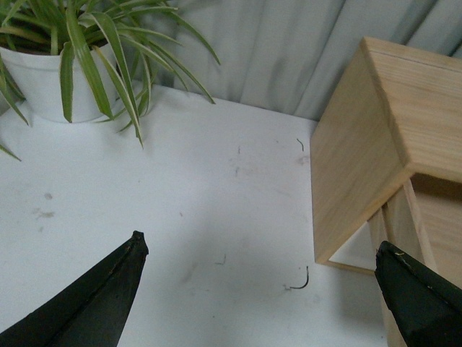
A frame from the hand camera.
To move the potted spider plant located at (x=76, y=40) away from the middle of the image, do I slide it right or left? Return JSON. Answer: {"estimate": "left"}
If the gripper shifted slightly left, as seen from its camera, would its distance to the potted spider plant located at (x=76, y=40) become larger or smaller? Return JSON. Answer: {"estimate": "smaller"}
